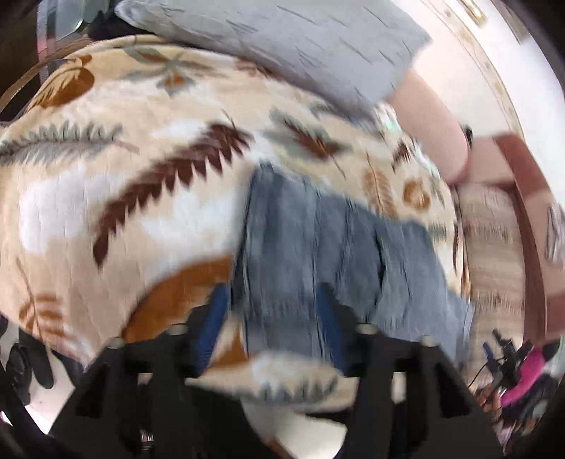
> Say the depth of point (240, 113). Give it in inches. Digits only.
10.5
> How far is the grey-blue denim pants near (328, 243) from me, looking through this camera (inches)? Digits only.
8.8
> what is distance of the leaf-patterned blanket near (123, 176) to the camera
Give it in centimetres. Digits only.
16.7
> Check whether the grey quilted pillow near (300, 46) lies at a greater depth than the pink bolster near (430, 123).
no
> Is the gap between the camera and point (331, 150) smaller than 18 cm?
no
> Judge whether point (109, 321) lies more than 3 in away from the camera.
yes
